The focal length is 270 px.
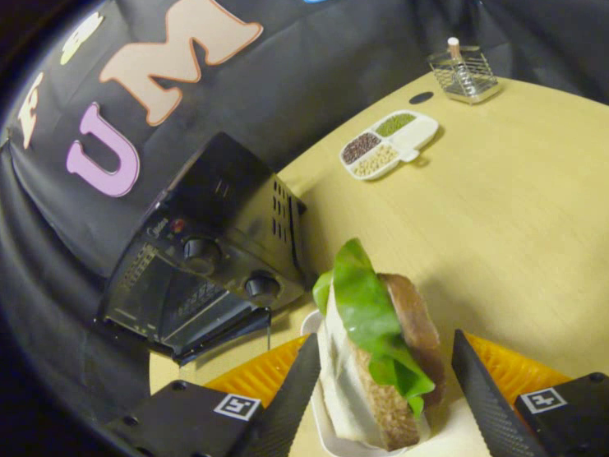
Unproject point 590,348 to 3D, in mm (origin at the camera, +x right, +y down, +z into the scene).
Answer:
(183, 100, 84)

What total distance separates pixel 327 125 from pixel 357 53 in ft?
0.74

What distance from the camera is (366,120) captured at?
52.4cm

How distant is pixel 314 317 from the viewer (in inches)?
8.96

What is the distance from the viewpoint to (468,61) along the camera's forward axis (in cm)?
28.2

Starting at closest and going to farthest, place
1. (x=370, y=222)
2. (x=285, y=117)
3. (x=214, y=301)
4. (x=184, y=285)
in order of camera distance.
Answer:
(x=370, y=222)
(x=214, y=301)
(x=184, y=285)
(x=285, y=117)

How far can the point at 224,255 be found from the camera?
0.809ft

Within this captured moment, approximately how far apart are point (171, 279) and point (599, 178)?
70.6 cm

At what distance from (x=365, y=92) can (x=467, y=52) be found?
0.34m

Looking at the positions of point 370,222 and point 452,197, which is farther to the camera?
point 370,222

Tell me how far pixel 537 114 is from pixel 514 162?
117 millimetres

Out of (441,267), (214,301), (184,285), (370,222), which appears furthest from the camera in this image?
(184,285)

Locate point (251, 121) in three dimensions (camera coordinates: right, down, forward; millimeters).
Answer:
(-151, -301, 625)

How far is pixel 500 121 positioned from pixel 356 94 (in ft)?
1.34

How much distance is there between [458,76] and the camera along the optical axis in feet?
0.99

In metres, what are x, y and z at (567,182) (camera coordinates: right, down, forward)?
(0.238, -0.053, 0.158)

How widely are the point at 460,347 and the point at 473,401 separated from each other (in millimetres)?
37

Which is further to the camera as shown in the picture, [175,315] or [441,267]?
[175,315]

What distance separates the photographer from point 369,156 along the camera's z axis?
39.7 cm

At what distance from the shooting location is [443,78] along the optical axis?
341mm

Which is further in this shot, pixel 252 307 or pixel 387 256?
pixel 252 307

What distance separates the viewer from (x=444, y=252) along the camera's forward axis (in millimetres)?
220

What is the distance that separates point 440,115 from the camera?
0.36m
